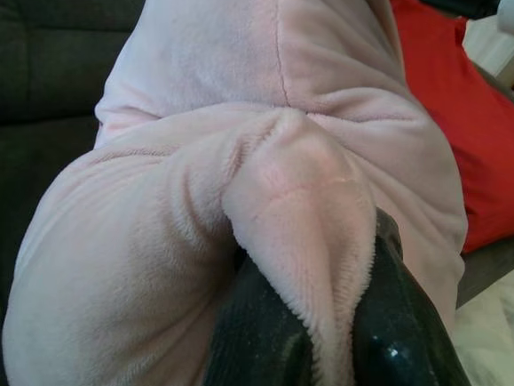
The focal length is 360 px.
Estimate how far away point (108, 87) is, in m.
0.155
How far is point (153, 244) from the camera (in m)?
0.066
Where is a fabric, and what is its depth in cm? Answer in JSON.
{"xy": [263, 122], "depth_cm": 7.1}
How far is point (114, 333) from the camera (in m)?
0.068
